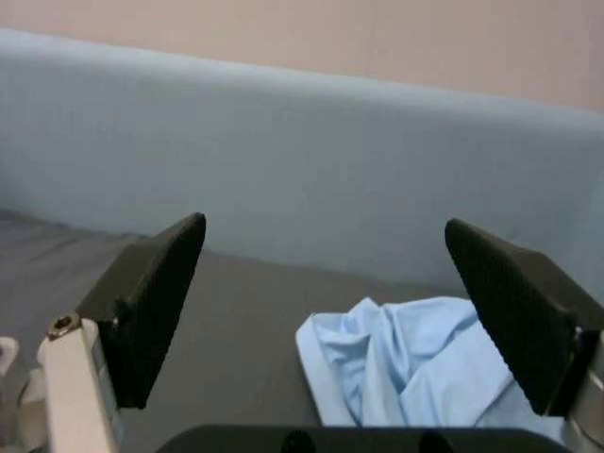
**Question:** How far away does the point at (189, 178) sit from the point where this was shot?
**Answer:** 788 millimeters

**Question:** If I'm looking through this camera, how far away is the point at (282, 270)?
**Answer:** 759 millimeters

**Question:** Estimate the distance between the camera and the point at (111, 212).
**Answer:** 830 millimeters

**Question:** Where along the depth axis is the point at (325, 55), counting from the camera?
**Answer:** 804 millimeters

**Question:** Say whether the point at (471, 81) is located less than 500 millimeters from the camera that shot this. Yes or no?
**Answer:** no

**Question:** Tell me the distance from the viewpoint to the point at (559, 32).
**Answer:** 731 millimeters

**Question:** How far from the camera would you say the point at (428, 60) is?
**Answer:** 781 millimeters

